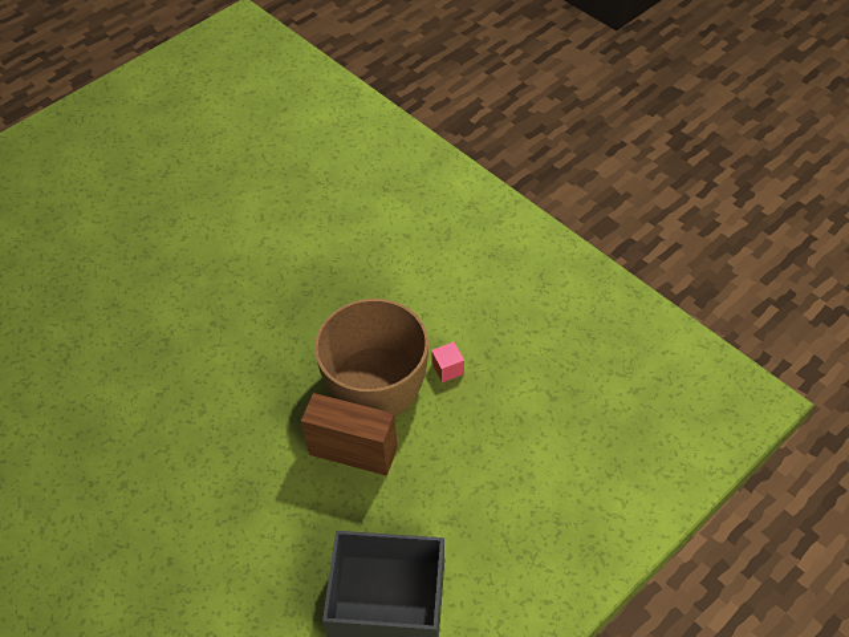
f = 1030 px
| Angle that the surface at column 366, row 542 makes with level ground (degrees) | 89 degrees |
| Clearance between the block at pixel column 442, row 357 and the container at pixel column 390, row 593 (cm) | 18.6 cm |
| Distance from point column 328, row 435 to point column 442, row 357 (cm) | 14.5 cm |
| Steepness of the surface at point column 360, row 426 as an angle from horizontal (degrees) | 0 degrees |
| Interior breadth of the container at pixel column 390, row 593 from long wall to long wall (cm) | 7.3 cm |
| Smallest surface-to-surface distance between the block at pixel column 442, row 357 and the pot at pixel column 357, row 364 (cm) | 1.1 cm |
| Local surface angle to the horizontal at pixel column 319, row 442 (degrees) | 90 degrees |
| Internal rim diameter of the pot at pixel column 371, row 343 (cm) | 10.0 cm |
